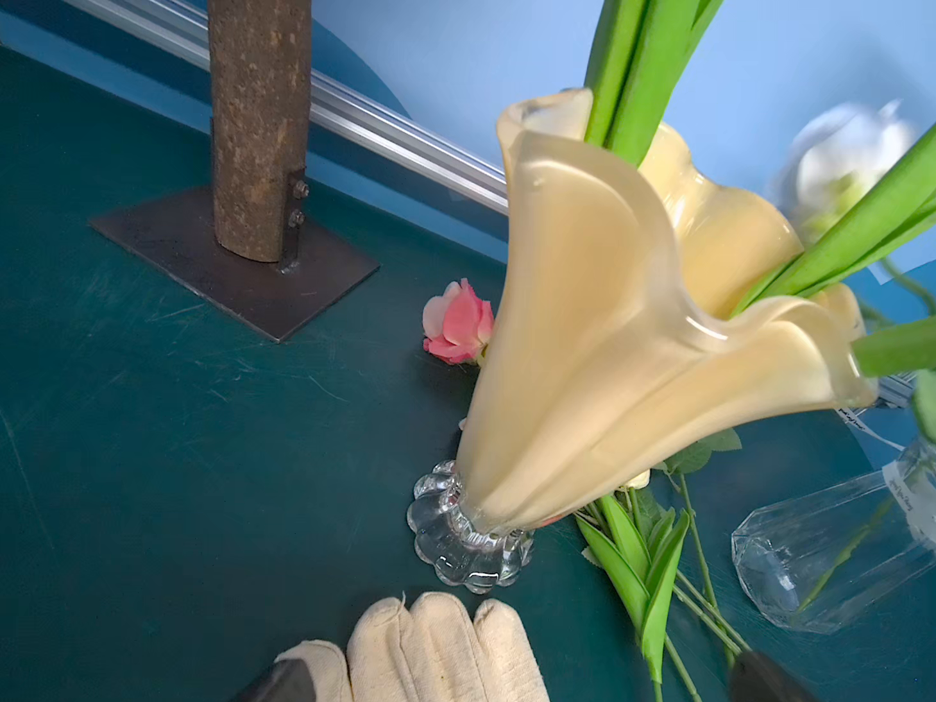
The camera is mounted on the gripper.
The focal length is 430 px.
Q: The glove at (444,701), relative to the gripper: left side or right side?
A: Left!
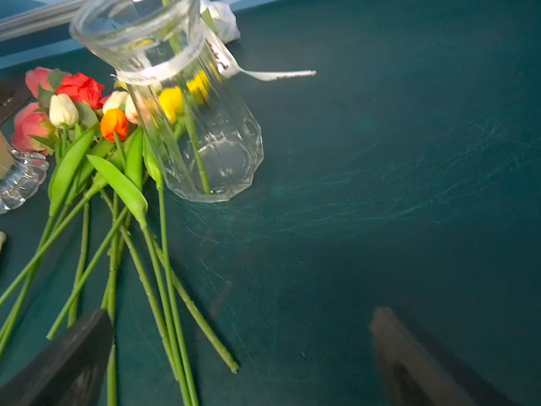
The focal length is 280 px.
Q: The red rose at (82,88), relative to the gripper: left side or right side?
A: Left!
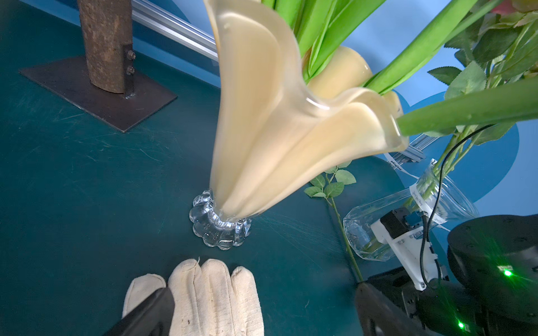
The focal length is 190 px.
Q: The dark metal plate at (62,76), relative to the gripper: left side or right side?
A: Left!
